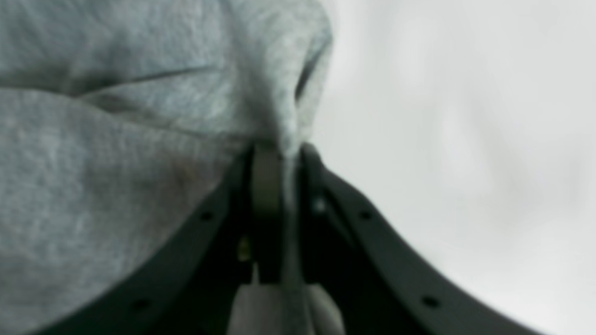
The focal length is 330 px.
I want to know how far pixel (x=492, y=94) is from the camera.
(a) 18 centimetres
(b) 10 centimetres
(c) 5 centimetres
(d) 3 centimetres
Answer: a
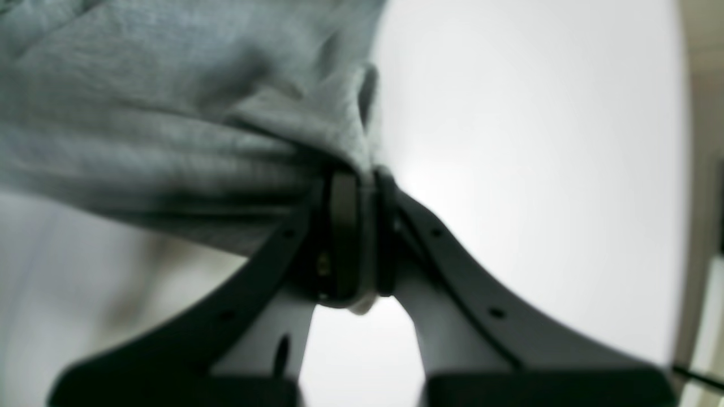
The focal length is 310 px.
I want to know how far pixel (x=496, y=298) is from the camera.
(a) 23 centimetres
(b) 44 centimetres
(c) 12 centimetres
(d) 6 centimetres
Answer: d
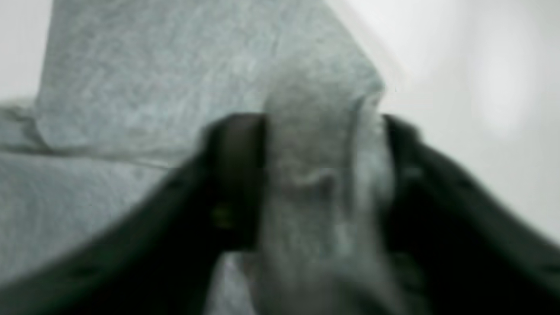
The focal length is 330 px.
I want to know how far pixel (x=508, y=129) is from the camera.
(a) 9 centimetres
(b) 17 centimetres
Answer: a
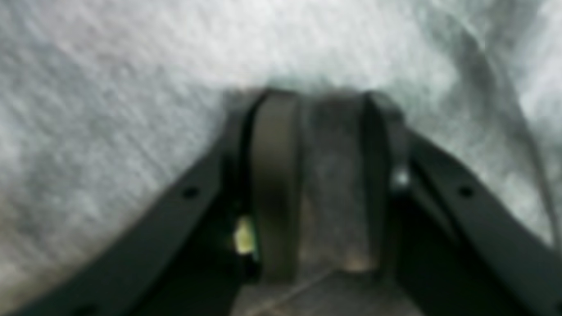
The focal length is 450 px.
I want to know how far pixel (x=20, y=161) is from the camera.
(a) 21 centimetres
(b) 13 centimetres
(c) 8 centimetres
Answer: b
